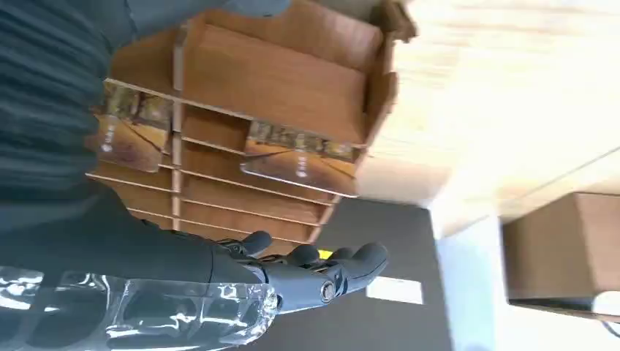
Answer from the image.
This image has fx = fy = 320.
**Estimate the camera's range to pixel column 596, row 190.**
14.6 inches

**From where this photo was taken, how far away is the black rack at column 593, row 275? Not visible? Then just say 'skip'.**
skip

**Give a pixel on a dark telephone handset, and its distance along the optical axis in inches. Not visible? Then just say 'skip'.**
skip

